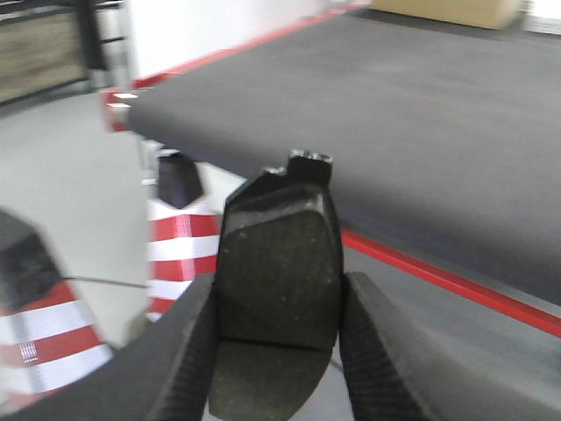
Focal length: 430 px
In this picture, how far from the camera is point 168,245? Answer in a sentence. Point 168,245 appears at a camera distance of 1119 mm.
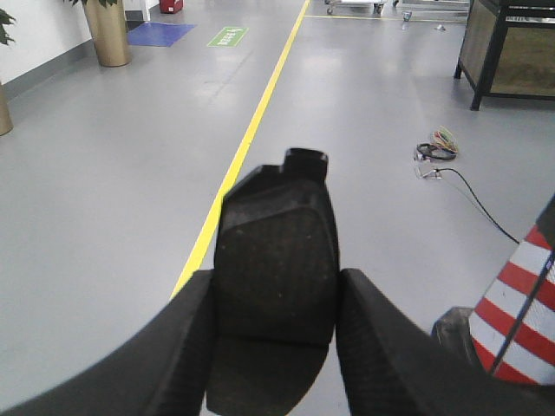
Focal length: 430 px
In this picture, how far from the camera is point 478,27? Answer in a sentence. Point 478,27 appears at a camera distance of 2775 mm.
